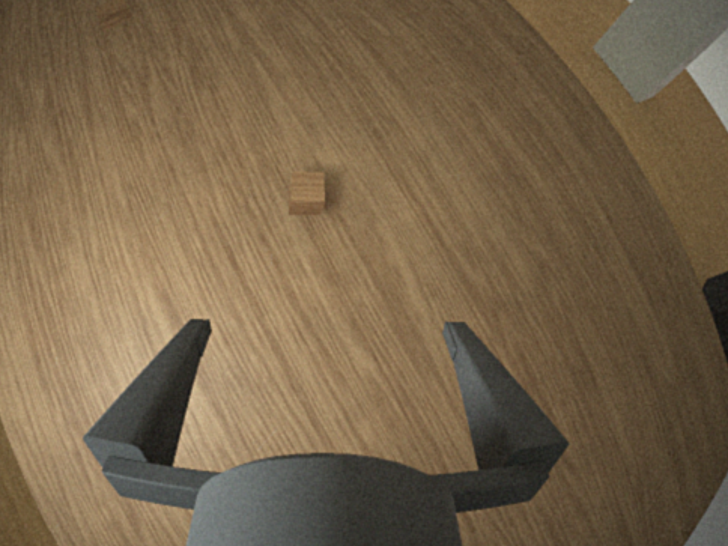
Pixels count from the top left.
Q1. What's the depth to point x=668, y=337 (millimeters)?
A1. ~488 millimeters

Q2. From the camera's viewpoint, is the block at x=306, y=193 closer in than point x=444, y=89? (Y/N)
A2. Y

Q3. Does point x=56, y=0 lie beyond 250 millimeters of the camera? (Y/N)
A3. Y

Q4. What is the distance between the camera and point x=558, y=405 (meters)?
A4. ~0.409 meters

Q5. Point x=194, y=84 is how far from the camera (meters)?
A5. ~0.411 meters

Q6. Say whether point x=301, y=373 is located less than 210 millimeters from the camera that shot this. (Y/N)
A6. N

